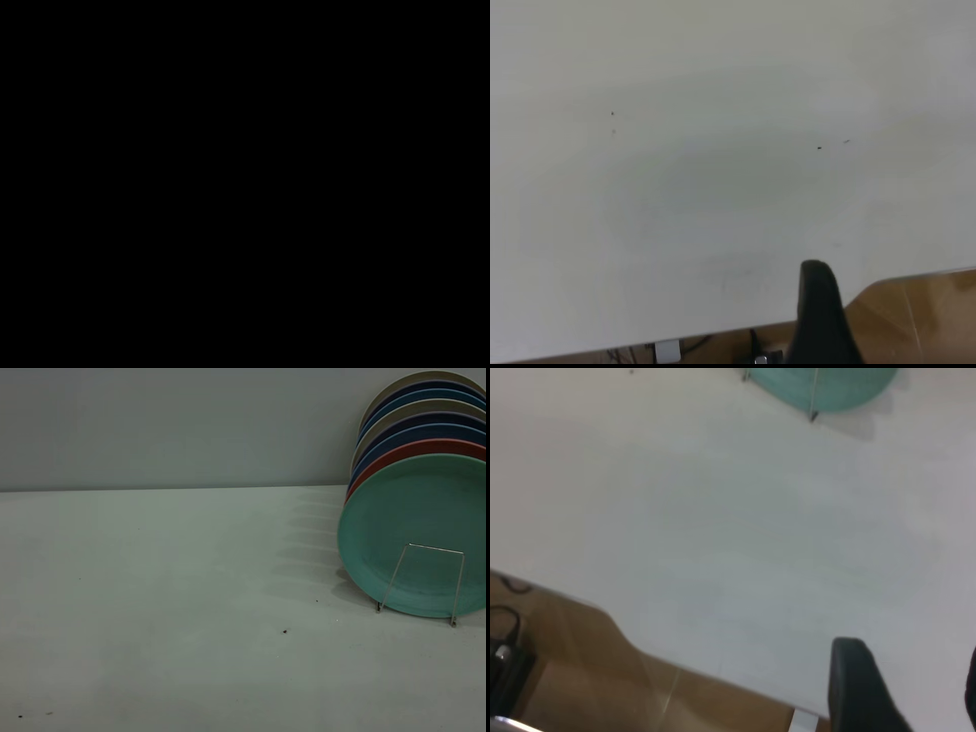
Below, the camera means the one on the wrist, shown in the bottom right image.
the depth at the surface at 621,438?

0.48 m.

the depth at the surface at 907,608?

0.43 m.

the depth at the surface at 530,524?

0.44 m.

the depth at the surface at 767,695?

0.40 m.

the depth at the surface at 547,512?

0.45 m.

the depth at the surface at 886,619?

0.42 m.

